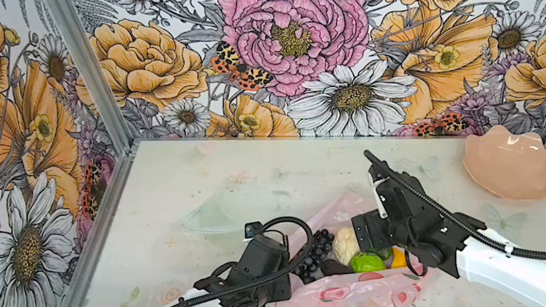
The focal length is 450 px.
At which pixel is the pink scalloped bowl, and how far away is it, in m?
(513, 166), 1.138 m
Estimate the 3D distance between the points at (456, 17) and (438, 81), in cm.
17.0
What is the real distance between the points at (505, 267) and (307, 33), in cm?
71.2
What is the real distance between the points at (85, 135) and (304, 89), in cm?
54.9
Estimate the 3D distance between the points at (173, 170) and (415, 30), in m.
0.700
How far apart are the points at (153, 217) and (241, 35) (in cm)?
48.1
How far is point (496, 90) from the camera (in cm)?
116.3
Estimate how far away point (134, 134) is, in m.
1.267
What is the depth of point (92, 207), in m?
1.121
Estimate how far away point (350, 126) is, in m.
1.254
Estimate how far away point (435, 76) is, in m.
1.127
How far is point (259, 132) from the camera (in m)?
1.267
